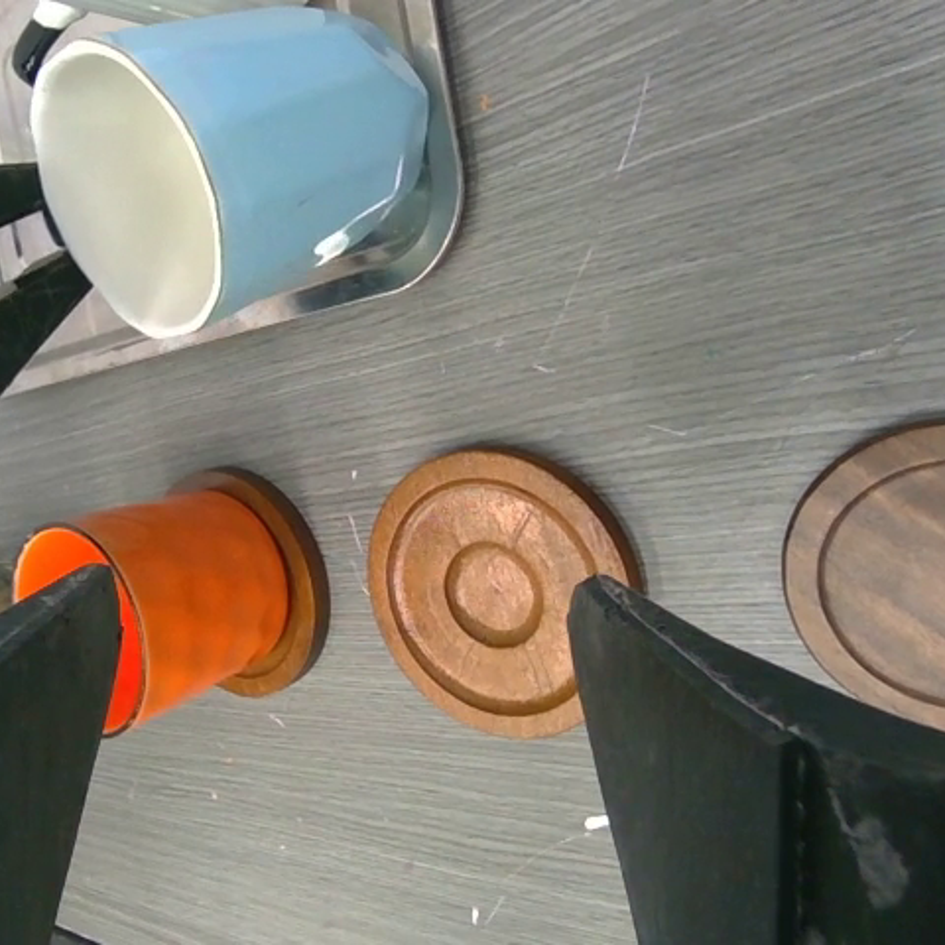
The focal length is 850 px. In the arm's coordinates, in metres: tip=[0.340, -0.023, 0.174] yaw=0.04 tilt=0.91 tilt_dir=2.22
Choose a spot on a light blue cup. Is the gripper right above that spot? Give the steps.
Light blue cup: pixel (227, 126)
Spot straight below the gripper: (646, 468)
Offset right in the picture: about -0.081 m
Offset up in the picture: about 0.097 m
Picture right, in the arm's axes = (cos(yaw), sin(yaw)) = (cos(0.04), sin(0.04)) = (0.999, 0.040)
Picture up, in the arm's axes = (-sin(yaw), cos(yaw)) = (-0.040, 0.999)
Move = offset right * picture right + offset up * picture up = -0.081 * (0.999, 0.040) + 0.097 * (-0.040, 0.999) = (-0.085, 0.094) m
Target = tip + move = (0.340, -0.023) + (-0.085, 0.094) = (0.255, 0.071) m
Distance to move = sqrt((-0.085)^2 + 0.094^2) = 0.127 m
Lined up (within 0.02 m)? 0.127 >= 0.02, so no
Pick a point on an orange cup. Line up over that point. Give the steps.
Orange cup: pixel (193, 556)
Spot straight below the gripper: (646, 468)
Offset right in the picture: about -0.160 m
Offset up in the picture: about -0.043 m
Picture right, in the arm's axes = (cos(yaw), sin(yaw)) = (cos(0.04), sin(0.04)) = (0.999, 0.040)
Picture up, in the arm's axes = (-sin(yaw), cos(yaw)) = (-0.040, 0.999)
Move = offset right * picture right + offset up * picture up = -0.160 * (0.999, 0.040) + (-0.043) * (-0.040, 0.999) = (-0.158, -0.049) m
Target = tip + move = (0.340, -0.023) + (-0.158, -0.049) = (0.182, -0.072) m
Distance to move = sqrt((-0.158)^2 + (-0.049)^2) = 0.165 m
Lined up already (within 0.02 m)? 0.165 >= 0.02, so no
